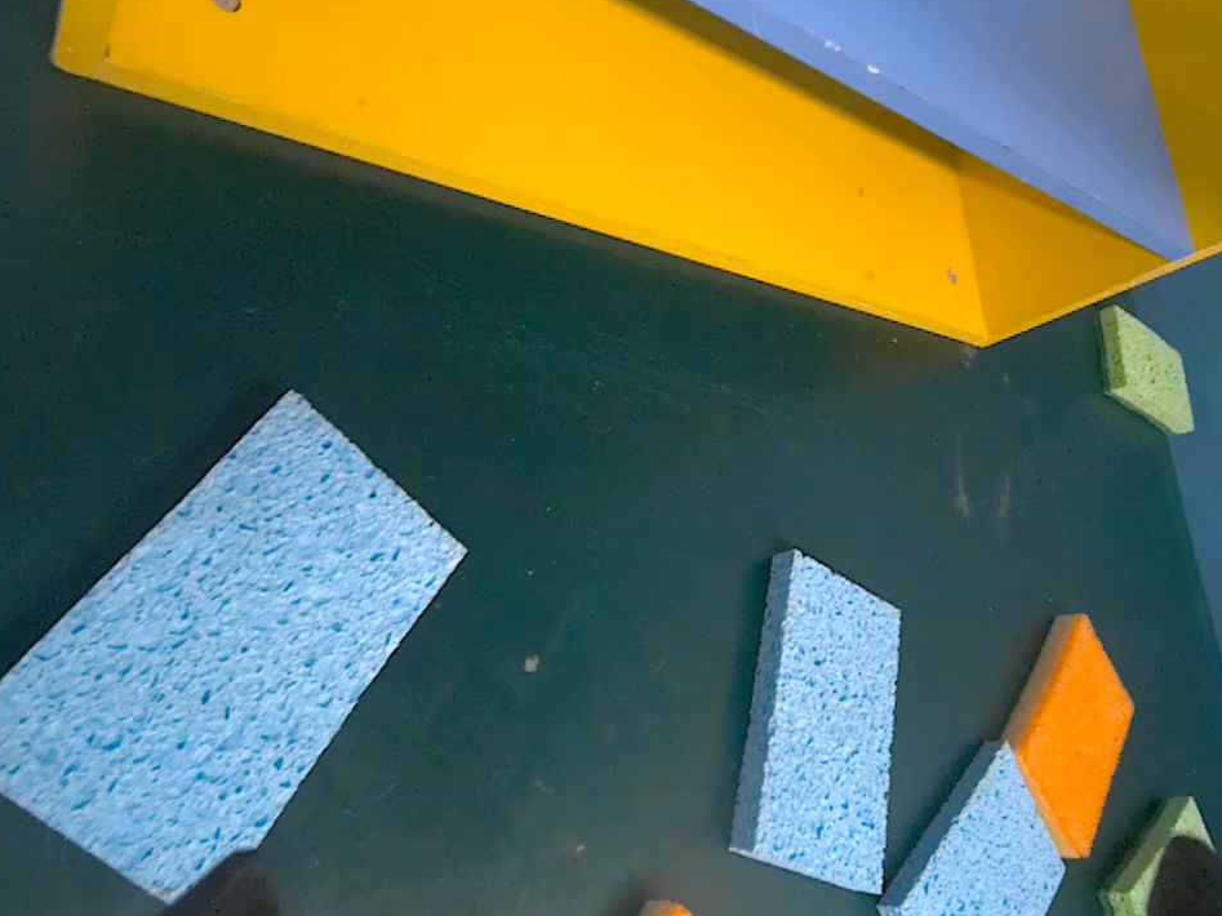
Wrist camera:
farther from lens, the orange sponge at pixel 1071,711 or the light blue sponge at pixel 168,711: orange sponge
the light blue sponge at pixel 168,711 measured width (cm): 7.4
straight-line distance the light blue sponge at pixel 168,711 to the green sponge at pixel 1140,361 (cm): 68.4
